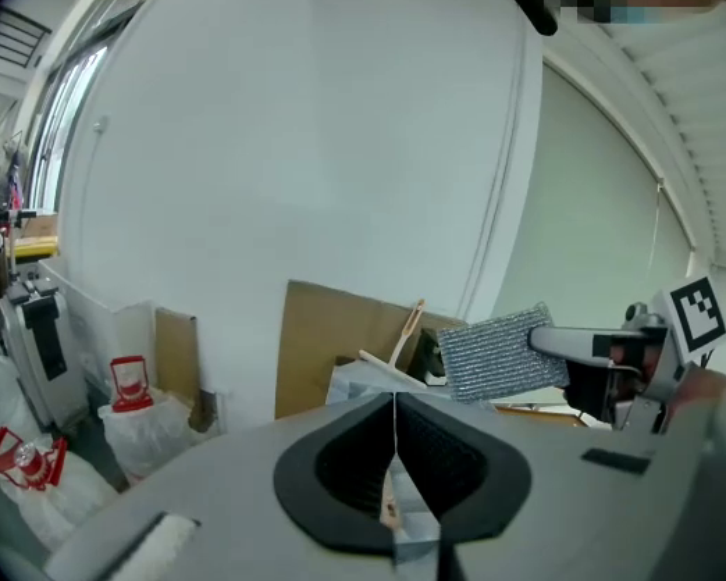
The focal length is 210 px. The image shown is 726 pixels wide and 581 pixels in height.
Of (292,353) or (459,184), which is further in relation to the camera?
(292,353)

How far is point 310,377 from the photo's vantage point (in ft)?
2.361

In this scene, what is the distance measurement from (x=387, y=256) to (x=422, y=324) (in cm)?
25.1

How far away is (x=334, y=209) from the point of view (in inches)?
24.60

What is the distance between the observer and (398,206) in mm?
623

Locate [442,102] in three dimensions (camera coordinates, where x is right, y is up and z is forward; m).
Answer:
(0.254, 0.652, 0.542)

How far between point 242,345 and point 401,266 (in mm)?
636

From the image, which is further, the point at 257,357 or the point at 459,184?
the point at 257,357

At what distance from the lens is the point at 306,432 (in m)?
0.068

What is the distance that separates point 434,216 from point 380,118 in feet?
1.203

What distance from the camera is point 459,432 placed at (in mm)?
62

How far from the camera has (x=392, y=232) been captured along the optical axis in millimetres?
640

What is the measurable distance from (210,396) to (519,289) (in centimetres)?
136.7

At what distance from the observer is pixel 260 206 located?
623mm

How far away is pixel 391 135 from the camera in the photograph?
0.574 metres

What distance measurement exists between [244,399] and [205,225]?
68.8 centimetres

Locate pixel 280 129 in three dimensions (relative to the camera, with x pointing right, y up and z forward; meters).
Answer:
(-0.279, 0.515, 0.569)

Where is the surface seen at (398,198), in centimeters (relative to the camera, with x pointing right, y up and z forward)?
(10.7, 29.1, 61.8)

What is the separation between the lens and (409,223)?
2.079ft

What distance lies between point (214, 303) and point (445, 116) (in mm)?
1036
